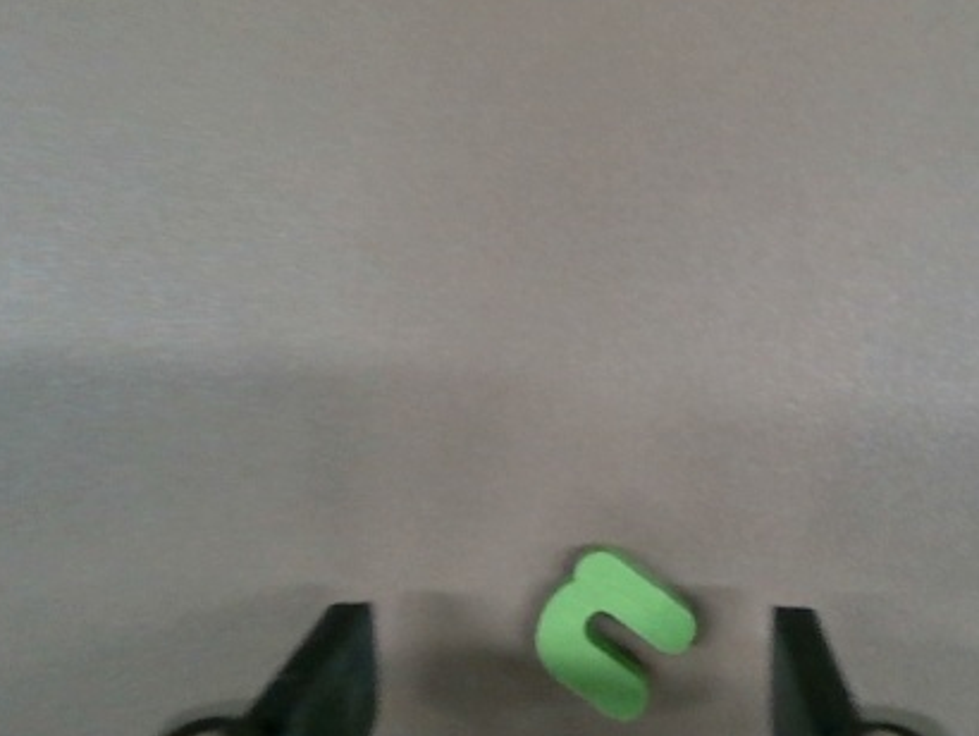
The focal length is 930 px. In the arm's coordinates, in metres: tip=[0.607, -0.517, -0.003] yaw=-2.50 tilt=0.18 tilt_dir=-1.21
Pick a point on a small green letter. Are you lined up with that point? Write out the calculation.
Small green letter: pixel (607, 586)
Going straight down, the gripper lands at: (570, 678)
Error right in the picture: about 0.007 m
Error up in the picture: about 0.016 m
Picture right, in the arm's axes = (cos(yaw), sin(yaw)) = (cos(-2.50), sin(-2.50)) = (-0.801, -0.598)
Picture up, in the arm's axes = (-sin(yaw), cos(yaw)) = (0.598, -0.801)
Move = error right * picture right + error up * picture up = 0.007 * (-0.801, -0.598) + 0.016 * (0.598, -0.801) = (0.004, -0.017) m
Target = tip + move = (0.607, -0.517) + (0.004, -0.017) = (0.611, -0.534) m
Length of the move = sqrt(0.004^2 + (-0.017)^2) = 0.017 m
Lined up (within 0.02 m)? 0.017 < 0.02, so yes
